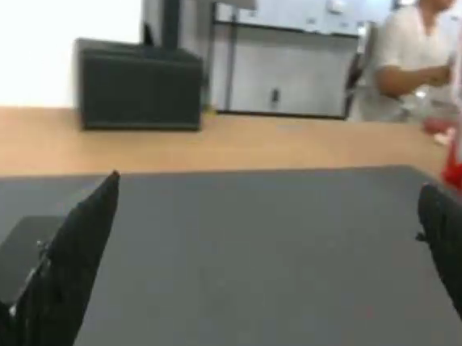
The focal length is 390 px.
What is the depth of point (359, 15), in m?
3.336
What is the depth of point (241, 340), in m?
0.295
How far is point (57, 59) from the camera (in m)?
0.687
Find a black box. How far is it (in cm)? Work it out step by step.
Position in the image: (131, 85)
Endpoints: (75, 83), (201, 85)
Apparent size = √((201 - 75)² + (85 - 83)²) = 126 px
Actual size ≈ 19.7 cm
Depth = focal length · actual size / apparent size = 390 · 19.7 / 126 = 61.0 cm
